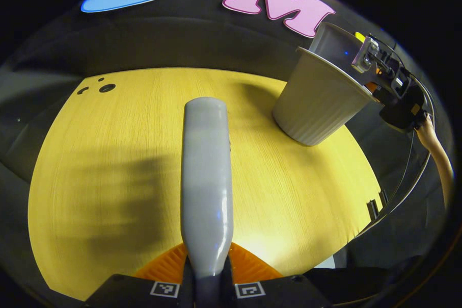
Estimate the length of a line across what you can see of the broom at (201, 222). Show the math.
Physical size ≈ 3.5 cm
Opposite edges: (181, 223), (233, 222)
Size in the image = √((233 − 181)² + (223 − 222)²) = 52 px
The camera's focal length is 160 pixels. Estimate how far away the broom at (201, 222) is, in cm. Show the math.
Distance from the camera = focal length × physical size / size in the image = 160 × 3.5 / 52 = 10.8 cm
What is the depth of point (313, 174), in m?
0.330
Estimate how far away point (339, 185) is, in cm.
33.4
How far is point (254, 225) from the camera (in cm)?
25.5
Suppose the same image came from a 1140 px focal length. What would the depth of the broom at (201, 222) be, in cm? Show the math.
Distance from the camera = focal length × physical size / size in the image = 1140 × 3.5 / 52 = 76.7 cm
